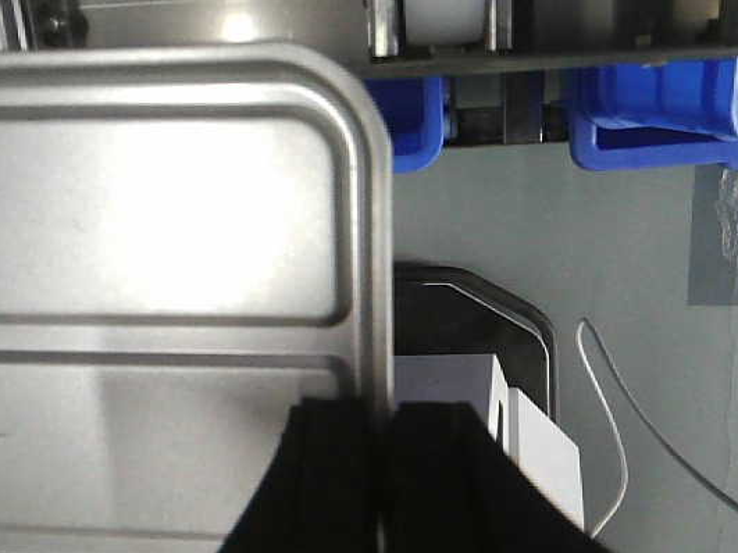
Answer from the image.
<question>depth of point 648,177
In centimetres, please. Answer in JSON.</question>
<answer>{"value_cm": 91.5}</answer>
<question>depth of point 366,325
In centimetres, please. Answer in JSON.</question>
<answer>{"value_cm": 12.7}</answer>
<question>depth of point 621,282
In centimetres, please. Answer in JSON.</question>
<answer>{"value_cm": 90.7}</answer>
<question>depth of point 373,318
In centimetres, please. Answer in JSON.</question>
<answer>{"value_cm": 12.6}</answer>
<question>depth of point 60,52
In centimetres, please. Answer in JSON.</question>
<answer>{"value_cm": 11.8}</answer>
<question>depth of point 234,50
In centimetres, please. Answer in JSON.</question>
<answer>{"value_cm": 11.4}</answer>
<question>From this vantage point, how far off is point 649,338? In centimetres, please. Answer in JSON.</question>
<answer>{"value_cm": 91.8}</answer>
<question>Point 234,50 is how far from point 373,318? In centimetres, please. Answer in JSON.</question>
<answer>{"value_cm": 5.2}</answer>
